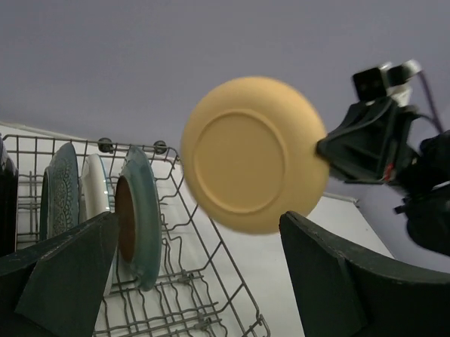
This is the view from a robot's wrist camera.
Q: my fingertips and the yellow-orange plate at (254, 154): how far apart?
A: About 7.5 inches
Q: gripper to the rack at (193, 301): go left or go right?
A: Left
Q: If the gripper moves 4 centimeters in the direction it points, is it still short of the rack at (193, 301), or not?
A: Yes
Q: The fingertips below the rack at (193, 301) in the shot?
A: No
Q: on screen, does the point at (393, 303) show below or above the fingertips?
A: Below
